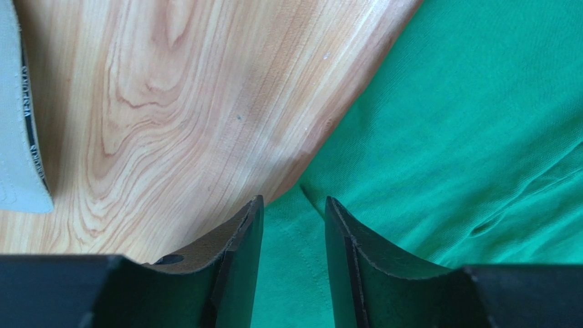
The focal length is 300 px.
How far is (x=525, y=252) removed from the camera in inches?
7.30

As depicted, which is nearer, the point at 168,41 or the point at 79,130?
the point at 168,41

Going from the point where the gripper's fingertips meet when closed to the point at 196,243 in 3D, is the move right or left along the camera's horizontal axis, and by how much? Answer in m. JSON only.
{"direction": "left", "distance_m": 0.029}

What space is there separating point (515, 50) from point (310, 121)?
101mm

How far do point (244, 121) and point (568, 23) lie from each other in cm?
15.7

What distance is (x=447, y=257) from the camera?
191 millimetres

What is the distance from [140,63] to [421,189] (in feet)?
0.54

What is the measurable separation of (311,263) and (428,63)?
0.12 m

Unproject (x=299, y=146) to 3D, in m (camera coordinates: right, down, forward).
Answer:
(0.002, -0.012, 0.170)

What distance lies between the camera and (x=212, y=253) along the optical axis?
7.8 cm

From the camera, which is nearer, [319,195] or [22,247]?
[319,195]

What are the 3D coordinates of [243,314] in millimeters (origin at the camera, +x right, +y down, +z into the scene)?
(-17, 48, 95)

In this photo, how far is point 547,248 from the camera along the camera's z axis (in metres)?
0.18

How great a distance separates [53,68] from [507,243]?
0.28 m

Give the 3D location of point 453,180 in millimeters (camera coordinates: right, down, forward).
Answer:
(88, 7, 163)

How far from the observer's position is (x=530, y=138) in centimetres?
15.0

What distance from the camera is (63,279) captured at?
0.03 m

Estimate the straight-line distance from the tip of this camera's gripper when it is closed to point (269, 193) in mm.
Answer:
42

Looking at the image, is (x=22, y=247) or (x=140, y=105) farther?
(x=22, y=247)

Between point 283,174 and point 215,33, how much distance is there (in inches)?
3.34

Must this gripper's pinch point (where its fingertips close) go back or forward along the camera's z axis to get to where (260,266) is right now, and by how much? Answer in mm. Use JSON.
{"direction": "forward", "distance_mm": 31}

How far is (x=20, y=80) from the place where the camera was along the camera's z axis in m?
0.13

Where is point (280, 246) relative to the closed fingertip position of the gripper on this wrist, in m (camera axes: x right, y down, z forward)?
(-0.008, 0.028, 0.026)

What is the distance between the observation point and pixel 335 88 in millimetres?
152

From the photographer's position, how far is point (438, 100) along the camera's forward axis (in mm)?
143

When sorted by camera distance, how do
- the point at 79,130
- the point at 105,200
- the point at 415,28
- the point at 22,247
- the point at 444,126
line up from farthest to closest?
the point at 22,247
the point at 105,200
the point at 79,130
the point at 444,126
the point at 415,28

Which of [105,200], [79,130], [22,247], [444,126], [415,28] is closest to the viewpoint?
[415,28]
